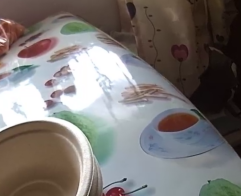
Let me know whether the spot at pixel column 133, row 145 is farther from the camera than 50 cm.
no
